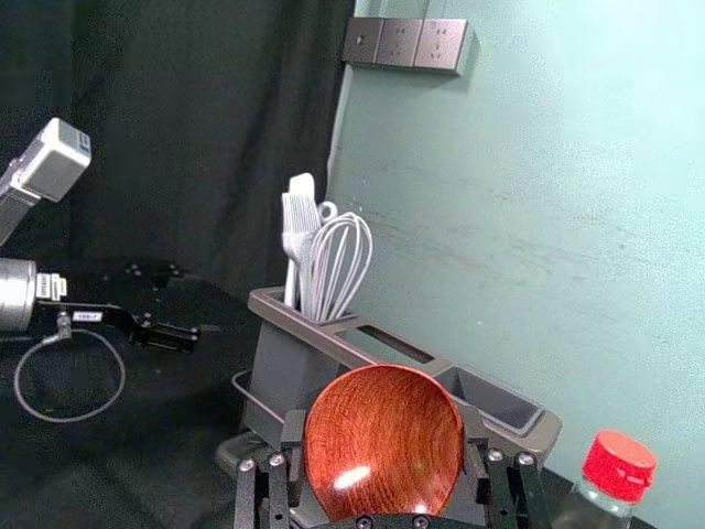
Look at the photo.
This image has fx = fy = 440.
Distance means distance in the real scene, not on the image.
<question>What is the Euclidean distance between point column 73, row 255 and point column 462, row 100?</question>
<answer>75.9 centimeters</answer>
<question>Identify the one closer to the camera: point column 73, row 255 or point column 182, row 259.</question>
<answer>Point column 73, row 255</answer>
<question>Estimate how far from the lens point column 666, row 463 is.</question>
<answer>67.7 centimeters</answer>
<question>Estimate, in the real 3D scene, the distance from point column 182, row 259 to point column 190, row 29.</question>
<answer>43.0 centimeters</answer>
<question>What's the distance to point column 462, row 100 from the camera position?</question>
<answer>81.5 centimeters</answer>
